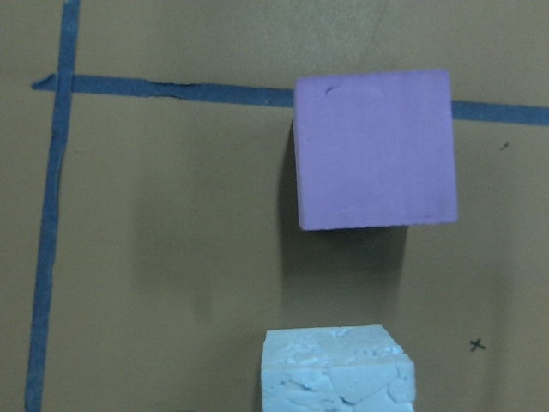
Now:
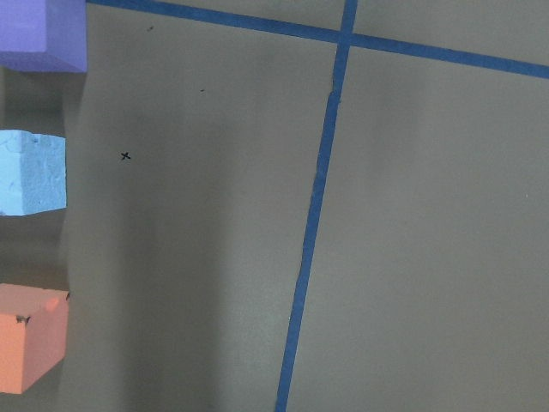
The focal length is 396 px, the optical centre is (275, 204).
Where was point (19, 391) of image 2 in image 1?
out of view
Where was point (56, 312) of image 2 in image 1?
out of view
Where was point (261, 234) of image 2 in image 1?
out of view
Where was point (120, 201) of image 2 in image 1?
out of view
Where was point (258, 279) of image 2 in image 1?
out of view
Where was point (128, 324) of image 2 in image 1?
out of view
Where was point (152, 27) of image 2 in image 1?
[510, 141]
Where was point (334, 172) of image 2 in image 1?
out of view
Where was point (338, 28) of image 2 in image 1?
out of view
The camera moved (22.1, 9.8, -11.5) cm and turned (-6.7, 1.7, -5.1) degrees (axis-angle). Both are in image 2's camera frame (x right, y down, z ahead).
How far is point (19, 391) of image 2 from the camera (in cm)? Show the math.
In image 1: out of view, so can't triangulate
Depth by eye ≈ 28.3 cm
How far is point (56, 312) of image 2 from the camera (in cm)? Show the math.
In image 1: out of view, so can't triangulate
Depth by eye ≈ 32.5 cm
